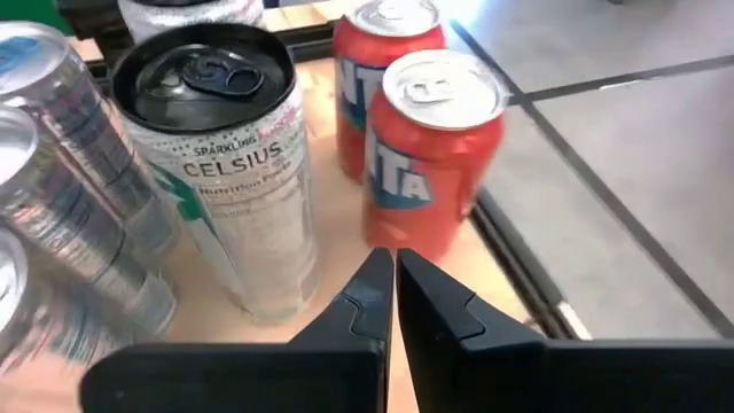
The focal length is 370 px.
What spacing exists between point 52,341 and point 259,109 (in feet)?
0.284

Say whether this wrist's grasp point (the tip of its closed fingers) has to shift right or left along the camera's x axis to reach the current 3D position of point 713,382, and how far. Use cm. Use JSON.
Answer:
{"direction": "right", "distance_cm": 2.2}

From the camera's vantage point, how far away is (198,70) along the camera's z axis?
4.60 inches

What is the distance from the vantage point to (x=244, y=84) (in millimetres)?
118

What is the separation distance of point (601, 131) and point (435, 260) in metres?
1.813

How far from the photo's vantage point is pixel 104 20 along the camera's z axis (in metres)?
0.467

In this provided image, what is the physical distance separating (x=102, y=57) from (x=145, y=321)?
1.780ft

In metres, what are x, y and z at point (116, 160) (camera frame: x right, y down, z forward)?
(-0.122, -0.021, 0.182)

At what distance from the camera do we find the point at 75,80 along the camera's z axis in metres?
0.152

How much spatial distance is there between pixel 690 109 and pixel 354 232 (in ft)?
7.492

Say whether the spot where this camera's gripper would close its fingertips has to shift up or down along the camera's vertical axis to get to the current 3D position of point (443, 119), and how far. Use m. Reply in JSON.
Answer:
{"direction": "up", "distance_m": 0.054}

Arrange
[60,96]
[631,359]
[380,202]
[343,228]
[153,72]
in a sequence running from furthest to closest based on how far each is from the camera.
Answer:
[343,228]
[380,202]
[60,96]
[153,72]
[631,359]

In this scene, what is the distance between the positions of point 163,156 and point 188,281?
0.472 feet

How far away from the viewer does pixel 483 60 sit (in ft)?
6.469

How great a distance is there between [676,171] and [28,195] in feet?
6.682

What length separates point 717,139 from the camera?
1.690m

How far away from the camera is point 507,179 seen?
1.490m

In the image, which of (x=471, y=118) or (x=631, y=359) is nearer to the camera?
(x=631, y=359)

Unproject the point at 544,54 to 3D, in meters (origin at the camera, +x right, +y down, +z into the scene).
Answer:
(0.989, -0.818, 2.020)

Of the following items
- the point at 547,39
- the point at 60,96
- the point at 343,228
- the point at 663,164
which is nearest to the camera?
the point at 60,96

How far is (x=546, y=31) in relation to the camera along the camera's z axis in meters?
2.162

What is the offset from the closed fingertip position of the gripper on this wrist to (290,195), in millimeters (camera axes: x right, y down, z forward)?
(-41, -22, 45)

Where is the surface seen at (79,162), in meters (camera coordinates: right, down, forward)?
(-0.127, -0.018, 0.164)

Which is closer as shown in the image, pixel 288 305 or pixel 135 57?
pixel 135 57

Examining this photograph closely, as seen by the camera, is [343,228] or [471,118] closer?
[471,118]

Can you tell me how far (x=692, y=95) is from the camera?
187.2 centimetres

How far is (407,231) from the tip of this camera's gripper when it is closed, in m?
0.102
